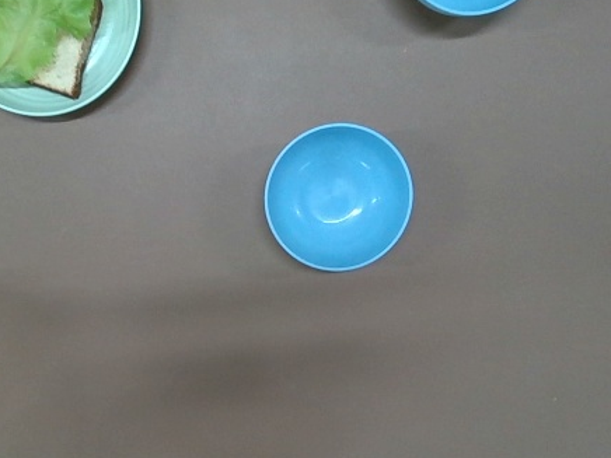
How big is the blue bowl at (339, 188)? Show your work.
Real size ≈ 13.6 cm
Opposite edges: (286, 250), (391, 145)
Size in pixels = sqrt((391 - 286)^2 + (250 - 145)^2) = 148 px
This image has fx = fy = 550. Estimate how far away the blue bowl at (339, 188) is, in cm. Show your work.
Distance from the camera = focal length * real size / size in pixels = 550 * 13.6 / 148 = 50.5 cm
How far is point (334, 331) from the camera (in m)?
0.572
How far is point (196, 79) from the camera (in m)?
0.527
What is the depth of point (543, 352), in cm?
56.8
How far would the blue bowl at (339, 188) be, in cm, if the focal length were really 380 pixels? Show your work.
Distance from the camera = focal length * real size / size in pixels = 380 * 13.6 / 148 = 34.9 cm
